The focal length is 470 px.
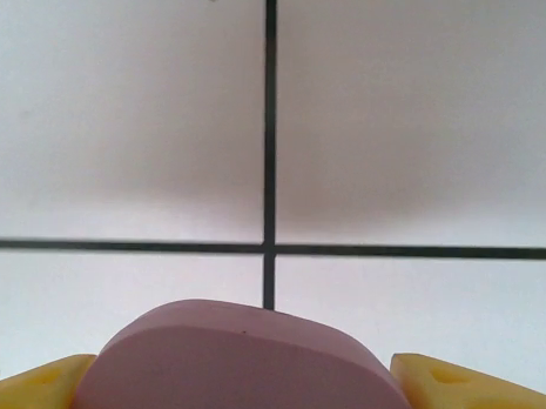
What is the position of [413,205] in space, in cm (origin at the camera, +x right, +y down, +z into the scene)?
(4.4, 0.0, 14.8)

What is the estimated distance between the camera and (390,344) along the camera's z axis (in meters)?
0.150

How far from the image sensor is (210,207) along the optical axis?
149 millimetres

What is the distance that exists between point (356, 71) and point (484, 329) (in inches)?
3.55

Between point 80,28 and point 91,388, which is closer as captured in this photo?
point 91,388

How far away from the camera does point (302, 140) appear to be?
148 millimetres

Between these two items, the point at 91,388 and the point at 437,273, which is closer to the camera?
the point at 91,388

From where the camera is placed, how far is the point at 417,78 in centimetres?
14.7

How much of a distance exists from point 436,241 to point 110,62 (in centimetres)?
11.8

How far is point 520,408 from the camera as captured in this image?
0.072m

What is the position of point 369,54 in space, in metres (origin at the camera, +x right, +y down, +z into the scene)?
(0.030, -0.046, 0.146)

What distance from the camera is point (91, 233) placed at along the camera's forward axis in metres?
0.150

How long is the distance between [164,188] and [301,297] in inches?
2.22

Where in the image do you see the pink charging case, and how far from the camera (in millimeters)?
(248, 396), 69 millimeters

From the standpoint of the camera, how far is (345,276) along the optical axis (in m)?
0.149

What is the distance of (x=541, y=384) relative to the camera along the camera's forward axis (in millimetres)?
150

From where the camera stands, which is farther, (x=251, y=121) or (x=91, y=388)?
(x=251, y=121)

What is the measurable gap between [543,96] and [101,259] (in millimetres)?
147
